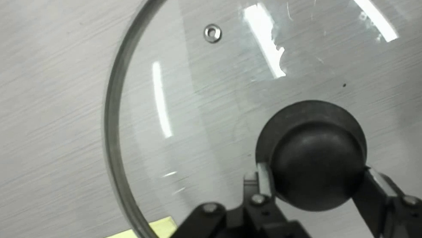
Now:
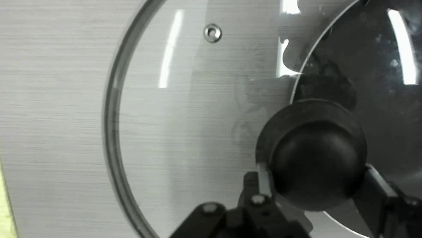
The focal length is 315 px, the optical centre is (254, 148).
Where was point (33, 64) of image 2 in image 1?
[190, 130]
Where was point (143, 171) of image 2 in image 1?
hidden
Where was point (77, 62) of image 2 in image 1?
[234, 108]
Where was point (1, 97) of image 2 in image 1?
[168, 177]
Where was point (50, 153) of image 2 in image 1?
hidden
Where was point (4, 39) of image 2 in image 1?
[155, 117]
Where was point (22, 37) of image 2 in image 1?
[172, 106]
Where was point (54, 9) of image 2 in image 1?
[196, 62]
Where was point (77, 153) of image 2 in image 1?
hidden
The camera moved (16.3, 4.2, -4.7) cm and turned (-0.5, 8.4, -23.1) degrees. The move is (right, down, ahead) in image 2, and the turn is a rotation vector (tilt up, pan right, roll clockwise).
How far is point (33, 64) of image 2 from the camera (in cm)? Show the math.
In image 1: (190, 130)
Lens distortion: small
Without the rotation = (190, 130) rotated by (0.5, -8.4, 23.1) degrees = (155, 92)
Shift in x = 155 − 33 = 122 px
Pixels from centre = 155 − 254 = -99 px
Depth = (focal length × move right − pixels from centre × move ahead) / shift = (315 × 16.3 − (-99) × (-4.7)) / 122 = (5134.5 − 465.3) / 122 = 4669.2 / 122 = 38.3 cm
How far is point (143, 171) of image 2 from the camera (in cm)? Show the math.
In image 1: hidden, so can't triangulate
Depth by eye ≈ 42.0 cm
